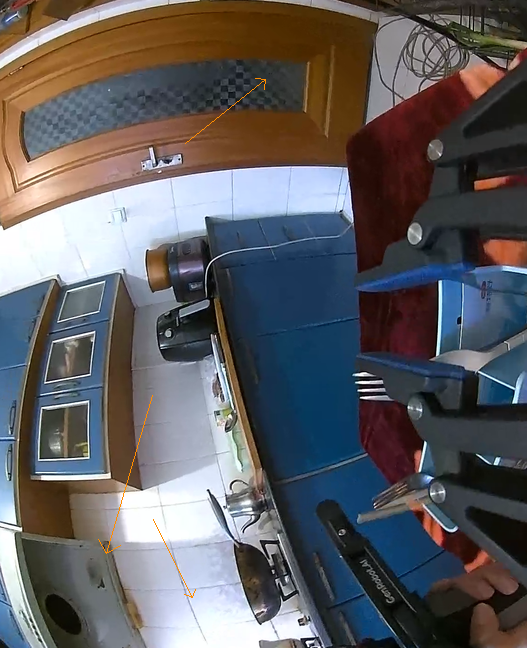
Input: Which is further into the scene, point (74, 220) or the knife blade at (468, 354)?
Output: Point (74, 220)
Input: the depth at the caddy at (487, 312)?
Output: ~5.9 inches
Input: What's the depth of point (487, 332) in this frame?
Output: ~6.1 inches
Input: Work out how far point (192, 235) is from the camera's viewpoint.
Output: ~56.5 inches
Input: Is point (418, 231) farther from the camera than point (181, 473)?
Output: No
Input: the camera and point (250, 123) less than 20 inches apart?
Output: No
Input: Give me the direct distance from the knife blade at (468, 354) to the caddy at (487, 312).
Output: ~1.6 inches
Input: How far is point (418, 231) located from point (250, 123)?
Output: ~48.8 inches
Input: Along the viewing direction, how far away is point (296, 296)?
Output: ~41.7 inches
